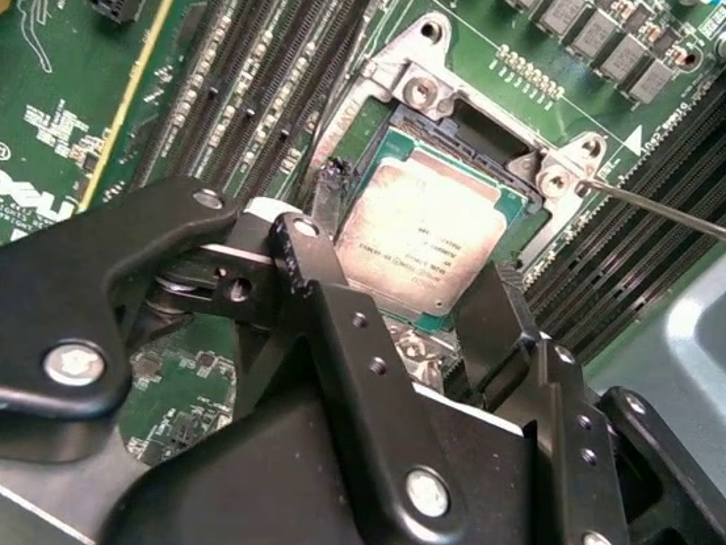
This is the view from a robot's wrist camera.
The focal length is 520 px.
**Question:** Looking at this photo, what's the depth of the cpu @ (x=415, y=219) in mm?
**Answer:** 145 mm

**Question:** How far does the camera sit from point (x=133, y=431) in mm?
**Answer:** 199 mm

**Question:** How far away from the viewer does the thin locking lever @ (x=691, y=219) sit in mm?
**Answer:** 111 mm

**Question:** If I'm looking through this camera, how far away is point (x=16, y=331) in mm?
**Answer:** 62 mm

